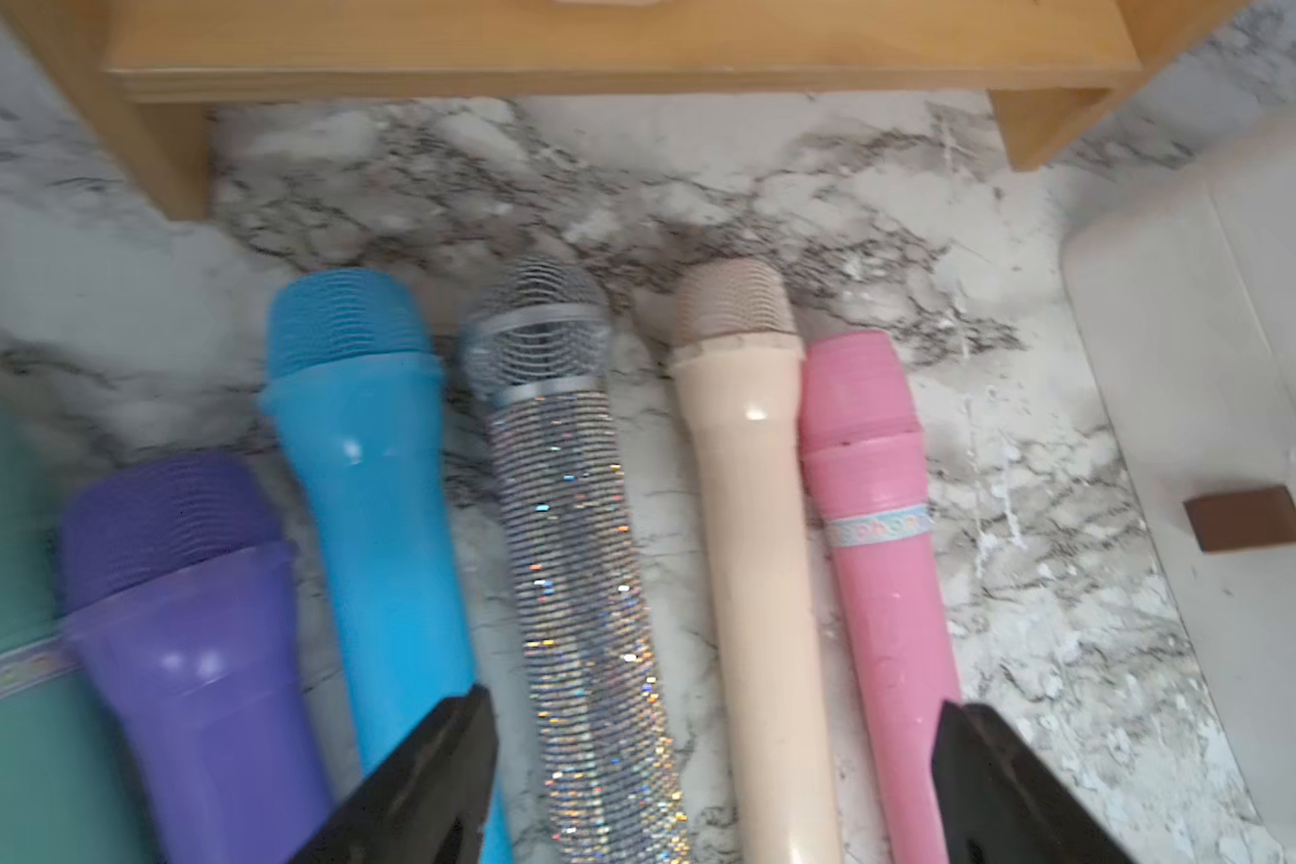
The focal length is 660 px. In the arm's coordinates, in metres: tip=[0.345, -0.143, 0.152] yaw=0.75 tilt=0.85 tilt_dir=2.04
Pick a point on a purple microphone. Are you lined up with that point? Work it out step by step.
Purple microphone: pixel (190, 652)
Going straight down, the gripper lands at: (602, 668)
Offset right in the image ≈ -0.101 m
Offset up in the image ≈ 0.007 m
Image right, in the arm's axes = (cos(yaw), sin(yaw)) = (cos(0.75), sin(0.75)) = (0.732, 0.682)
Image up, in the arm's axes = (-sin(yaw), cos(yaw)) = (-0.682, 0.732)
Move = offset right · image right + offset up · image up = -0.101 · (0.732, 0.682) + 0.007 · (-0.682, 0.732) = (-0.079, -0.064) m
Goal = tip + move = (0.345, -0.143) + (-0.079, -0.064) = (0.266, -0.207) m
Length of the move = √((-0.079)² + (-0.064)²) = 0.102 m
Lined up (within 0.02 m)? 0.102 ≥ 0.02, so no
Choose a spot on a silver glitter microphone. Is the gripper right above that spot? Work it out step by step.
Silver glitter microphone: pixel (576, 571)
Going straight down, the gripper lands at: (602, 668)
Offset right in the image ≈ -0.009 m
Offset up in the image ≈ 0.025 m
Image right, in the arm's axes = (cos(yaw), sin(yaw)) = (cos(0.75), sin(0.75)) = (0.732, 0.682)
Image up, in the arm's axes = (-sin(yaw), cos(yaw)) = (-0.682, 0.732)
Move = offset right · image right + offset up · image up = -0.009 · (0.732, 0.682) + 0.025 · (-0.682, 0.732) = (-0.024, 0.012) m
Goal = tip + move = (0.345, -0.143) + (-0.024, 0.012) = (0.321, -0.131) m
Length of the move = √((-0.024)² + 0.012²) = 0.027 m
Lined up (within 0.02 m)? 0.027 ≥ 0.02, so no
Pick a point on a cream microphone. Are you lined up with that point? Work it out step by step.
Cream microphone: pixel (754, 520)
Going straight down, the gripper lands at: (602, 668)
Offset right in the image ≈ 0.048 m
Offset up in the image ≈ 0.041 m
Image right, in the arm's axes = (cos(yaw), sin(yaw)) = (cos(0.75), sin(0.75)) = (0.732, 0.682)
Image up, in the arm's axes = (-sin(yaw), cos(yaw)) = (-0.682, 0.732)
Move = offset right · image right + offset up · image up = 0.048 · (0.732, 0.682) + 0.041 · (-0.682, 0.732) = (0.007, 0.063) m
Goal = tip + move = (0.345, -0.143) + (0.007, 0.063) = (0.352, -0.080) m
Length of the move = √(0.007² + 0.063²) = 0.063 m
Lined up (within 0.02 m)? 0.063 ≥ 0.02, so no
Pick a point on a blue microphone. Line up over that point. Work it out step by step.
Blue microphone: pixel (373, 520)
Going straight down, the gripper lands at: (602, 668)
Offset right in the image ≈ -0.067 m
Offset up in the image ≈ 0.038 m
Image right, in the arm's axes = (cos(yaw), sin(yaw)) = (cos(0.75), sin(0.75)) = (0.732, 0.682)
Image up, in the arm's axes = (-sin(yaw), cos(yaw)) = (-0.682, 0.732)
Move = offset right · image right + offset up · image up = -0.067 · (0.732, 0.682) + 0.038 · (-0.682, 0.732) = (-0.075, -0.018) m
Goal = tip + move = (0.345, -0.143) + (-0.075, -0.018) = (0.270, -0.161) m
Length of the move = √((-0.075)² + (-0.018)²) = 0.077 m
Lined up to begin with (within 0.02 m)? 0.077 ≥ 0.02, so no
